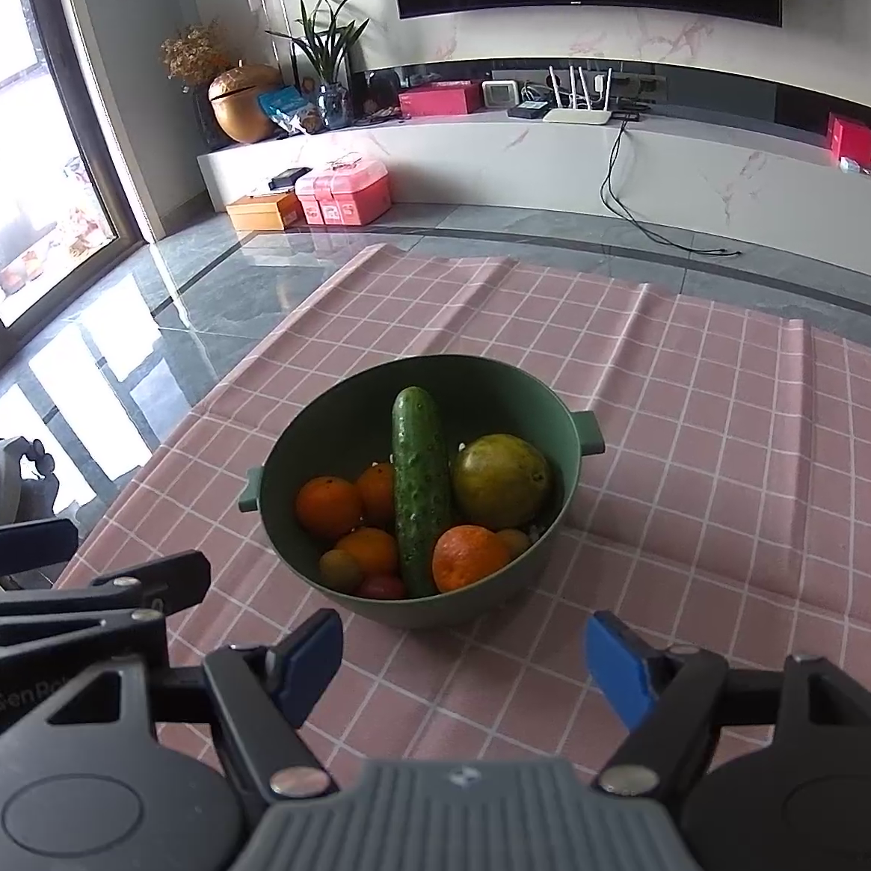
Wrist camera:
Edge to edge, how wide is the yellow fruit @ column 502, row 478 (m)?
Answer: 0.063 m
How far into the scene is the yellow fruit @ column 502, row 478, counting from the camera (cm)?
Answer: 34.5 cm
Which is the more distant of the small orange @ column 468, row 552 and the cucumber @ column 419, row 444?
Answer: The cucumber
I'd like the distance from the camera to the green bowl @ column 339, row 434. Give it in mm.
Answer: 398 mm
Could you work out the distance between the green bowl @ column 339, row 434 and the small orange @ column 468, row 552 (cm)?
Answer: 15.1 cm
